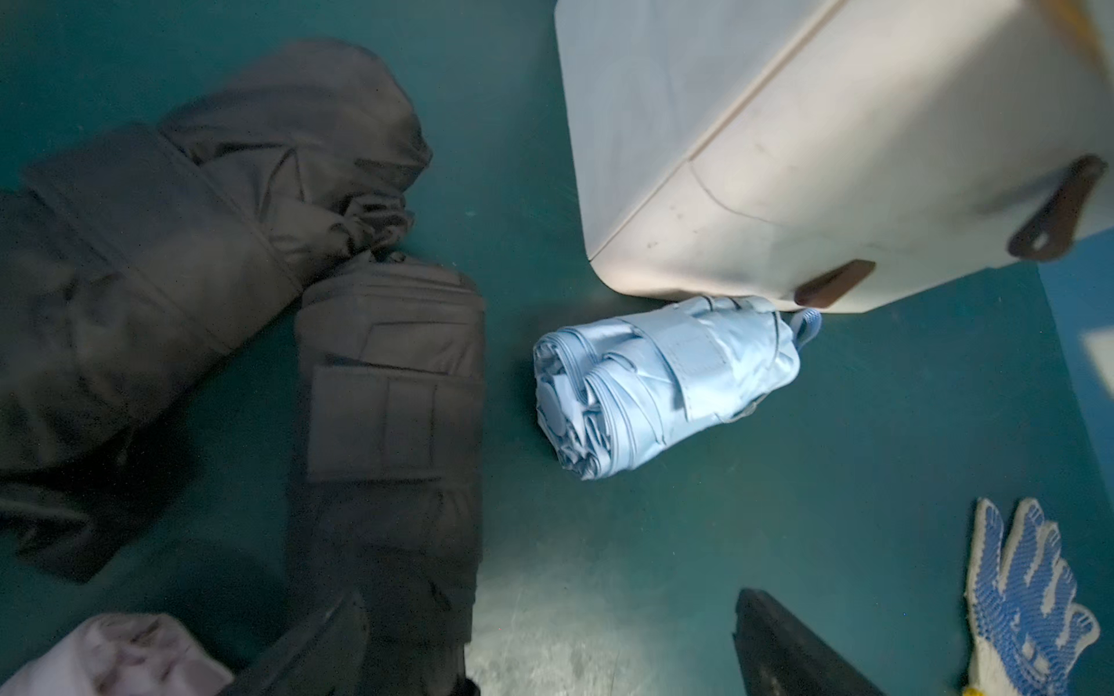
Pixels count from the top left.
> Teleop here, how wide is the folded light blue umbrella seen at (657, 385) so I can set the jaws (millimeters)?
The folded light blue umbrella seen at (657, 385) measures 53 millimeters across.
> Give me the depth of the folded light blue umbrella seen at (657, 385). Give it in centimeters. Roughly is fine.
The distance from the camera to the folded light blue umbrella seen at (657, 385) is 15 centimeters.
